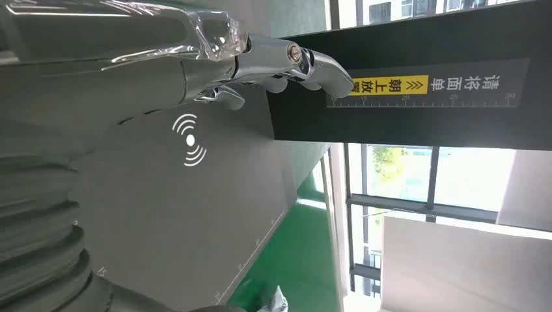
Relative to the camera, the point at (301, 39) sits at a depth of 0.362 m.
